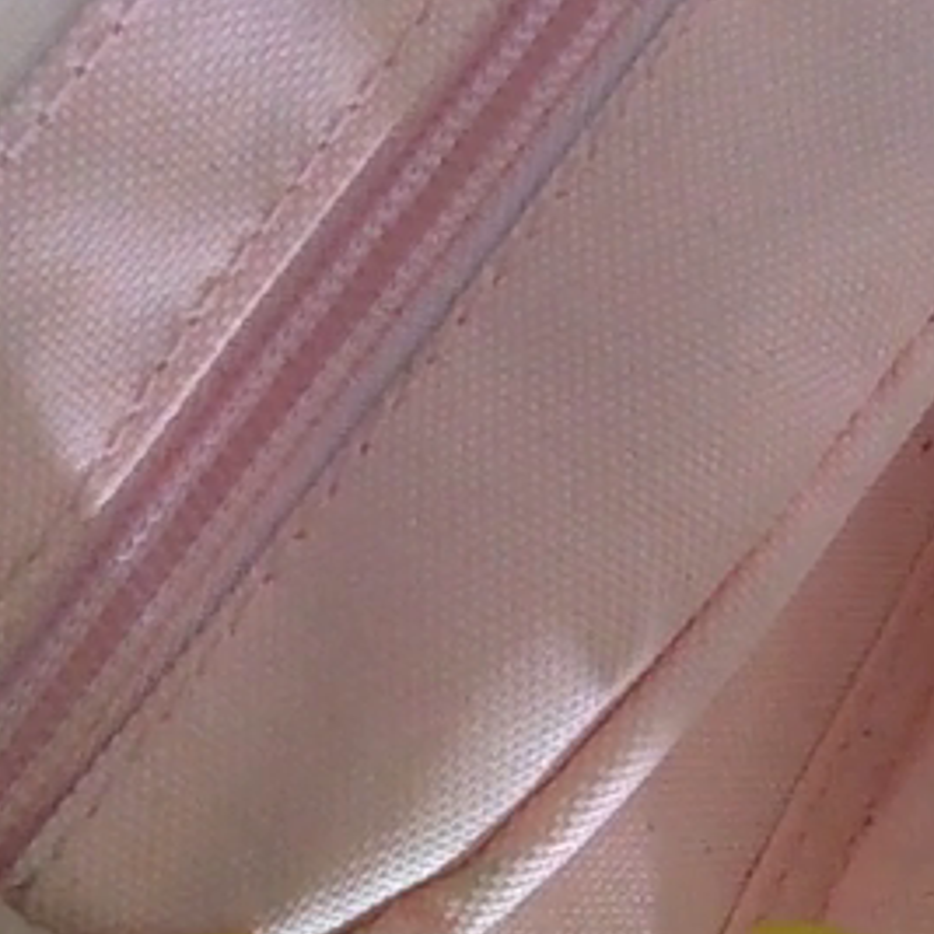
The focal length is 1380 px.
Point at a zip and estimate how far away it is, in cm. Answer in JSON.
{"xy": [393, 257], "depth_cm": 9.0}
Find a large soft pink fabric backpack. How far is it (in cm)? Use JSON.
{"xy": [624, 390], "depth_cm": 9.7}
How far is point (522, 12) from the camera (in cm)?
9.1
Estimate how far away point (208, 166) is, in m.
0.09
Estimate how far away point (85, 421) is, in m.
0.08
